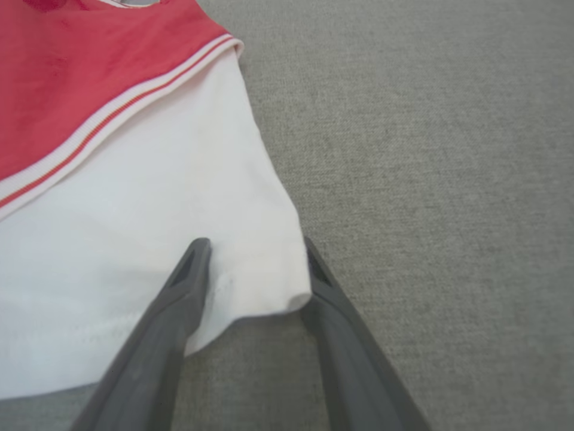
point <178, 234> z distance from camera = 106mm.
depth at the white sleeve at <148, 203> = 112mm.
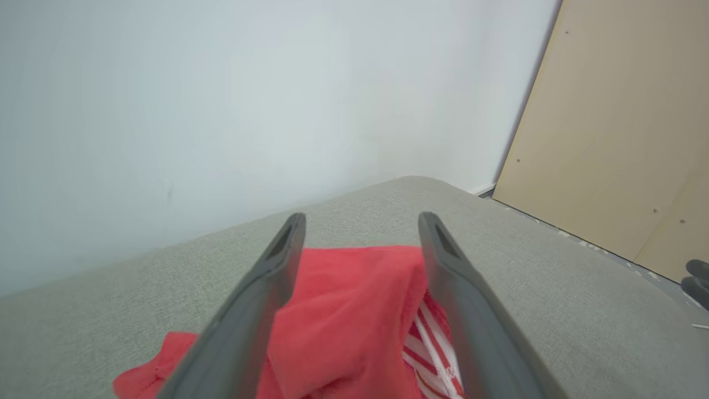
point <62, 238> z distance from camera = 355mm.
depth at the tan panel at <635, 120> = 855mm.
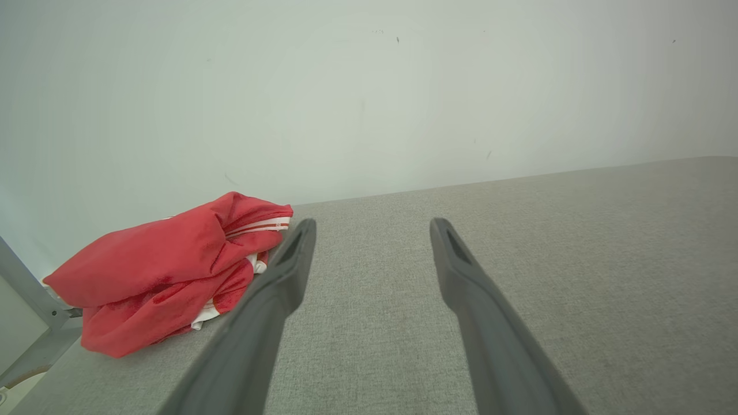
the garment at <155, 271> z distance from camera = 243mm.
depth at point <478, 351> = 67mm.
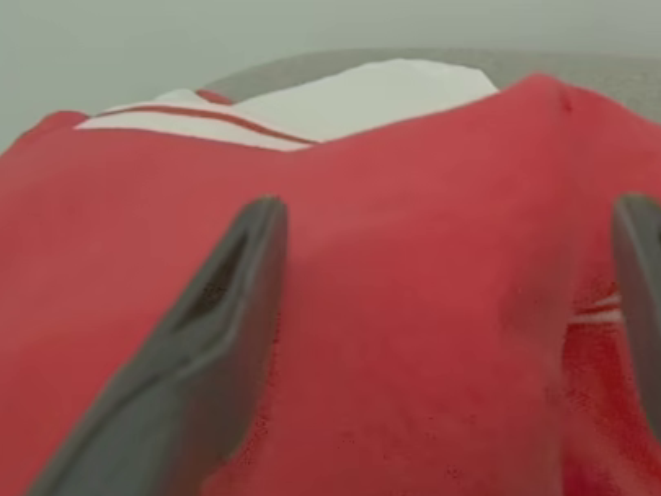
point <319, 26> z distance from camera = 492mm.
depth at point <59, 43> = 579mm.
